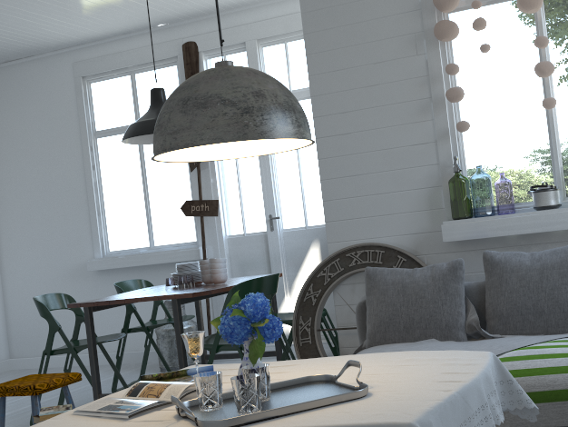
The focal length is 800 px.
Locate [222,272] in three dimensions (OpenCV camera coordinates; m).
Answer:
(-0.48, 0.46, 6.38)

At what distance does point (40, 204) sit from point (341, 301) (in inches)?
208

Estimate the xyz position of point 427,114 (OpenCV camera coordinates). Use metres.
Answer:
(0.96, -0.66, 5.33)

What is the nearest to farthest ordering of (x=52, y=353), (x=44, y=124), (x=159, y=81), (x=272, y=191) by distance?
(x=52, y=353)
(x=272, y=191)
(x=159, y=81)
(x=44, y=124)

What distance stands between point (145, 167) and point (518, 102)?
5.04m

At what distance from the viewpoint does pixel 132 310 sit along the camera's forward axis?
24.0 ft

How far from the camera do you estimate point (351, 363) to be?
9.19 feet

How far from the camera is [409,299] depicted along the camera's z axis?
4747mm

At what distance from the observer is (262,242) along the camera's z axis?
8531mm

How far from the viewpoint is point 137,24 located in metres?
8.78

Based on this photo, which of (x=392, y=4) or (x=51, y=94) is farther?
(x=51, y=94)

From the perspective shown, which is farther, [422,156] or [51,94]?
[51,94]

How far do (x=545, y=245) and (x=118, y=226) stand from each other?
18.3 ft

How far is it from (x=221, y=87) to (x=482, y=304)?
2.60 metres

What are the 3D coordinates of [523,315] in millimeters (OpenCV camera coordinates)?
(1359, 580, 4506)

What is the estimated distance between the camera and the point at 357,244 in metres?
5.49

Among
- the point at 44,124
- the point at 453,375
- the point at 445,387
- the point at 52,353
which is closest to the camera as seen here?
the point at 445,387

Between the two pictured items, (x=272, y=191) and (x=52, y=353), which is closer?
(x=52, y=353)

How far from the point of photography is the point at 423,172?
5.35 metres

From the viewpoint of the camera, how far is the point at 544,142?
5084 millimetres

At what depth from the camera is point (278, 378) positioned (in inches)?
123

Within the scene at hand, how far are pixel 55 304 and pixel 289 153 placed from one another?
288 cm

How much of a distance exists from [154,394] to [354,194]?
2.88 meters
